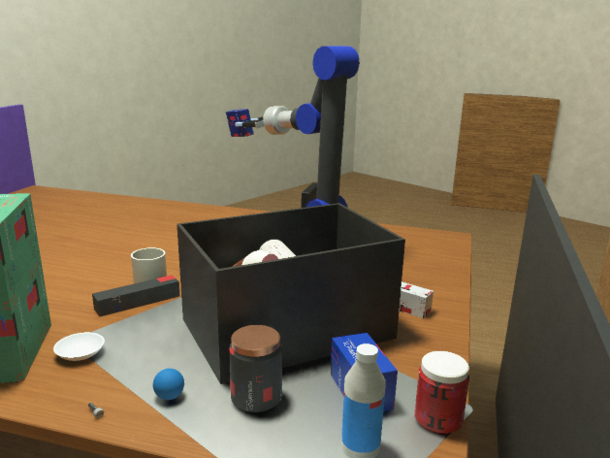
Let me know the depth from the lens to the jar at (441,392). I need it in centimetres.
83.6 centimetres

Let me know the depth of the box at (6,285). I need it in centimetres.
91.8 centimetres

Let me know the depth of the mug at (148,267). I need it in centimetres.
128.8 centimetres

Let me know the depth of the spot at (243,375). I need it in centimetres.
88.1 centimetres

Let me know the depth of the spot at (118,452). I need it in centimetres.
83.8 centimetres

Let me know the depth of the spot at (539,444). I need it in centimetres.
107.7 centimetres

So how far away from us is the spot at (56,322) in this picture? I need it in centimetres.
117.8 centimetres

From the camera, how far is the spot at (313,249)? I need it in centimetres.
128.6 centimetres

